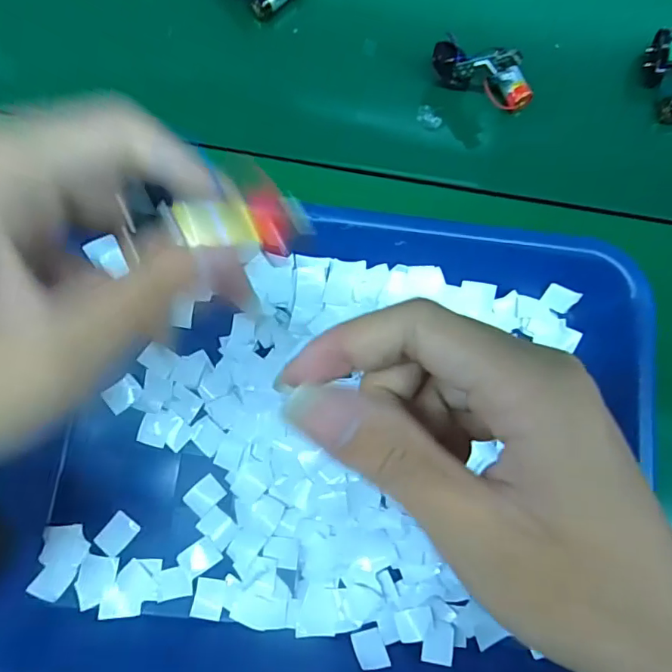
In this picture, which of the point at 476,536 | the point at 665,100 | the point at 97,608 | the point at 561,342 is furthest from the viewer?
the point at 665,100

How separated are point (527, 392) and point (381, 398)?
51 millimetres

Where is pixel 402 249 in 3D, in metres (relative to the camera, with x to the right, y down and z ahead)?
(0.037, -0.048, 0.278)

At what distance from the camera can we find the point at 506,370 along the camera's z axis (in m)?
0.12

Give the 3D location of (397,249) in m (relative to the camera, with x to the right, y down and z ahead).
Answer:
(0.035, -0.048, 0.279)

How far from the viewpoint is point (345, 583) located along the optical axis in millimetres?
259

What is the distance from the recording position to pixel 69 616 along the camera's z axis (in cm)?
25.5

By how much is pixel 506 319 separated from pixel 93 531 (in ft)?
0.84

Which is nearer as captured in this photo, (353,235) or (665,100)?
(353,235)

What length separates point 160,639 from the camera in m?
0.26

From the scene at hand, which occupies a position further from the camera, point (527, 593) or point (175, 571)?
point (175, 571)

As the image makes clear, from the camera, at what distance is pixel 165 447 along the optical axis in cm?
27.7

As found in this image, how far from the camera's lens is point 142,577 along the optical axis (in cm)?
26.1

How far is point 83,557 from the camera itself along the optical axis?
10.44 inches

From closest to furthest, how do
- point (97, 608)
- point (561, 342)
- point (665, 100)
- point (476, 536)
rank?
point (476, 536) → point (97, 608) → point (561, 342) → point (665, 100)

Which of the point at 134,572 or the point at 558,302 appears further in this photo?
the point at 558,302

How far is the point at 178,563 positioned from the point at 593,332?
0.26 m

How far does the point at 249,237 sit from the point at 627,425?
224 millimetres

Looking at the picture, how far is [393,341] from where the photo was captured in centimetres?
14.0

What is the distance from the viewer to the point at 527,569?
119 mm

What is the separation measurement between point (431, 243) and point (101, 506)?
0.23 metres

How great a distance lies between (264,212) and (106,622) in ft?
0.76

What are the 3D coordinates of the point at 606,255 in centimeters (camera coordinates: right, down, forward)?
(15.0, -4.5, 27.2)
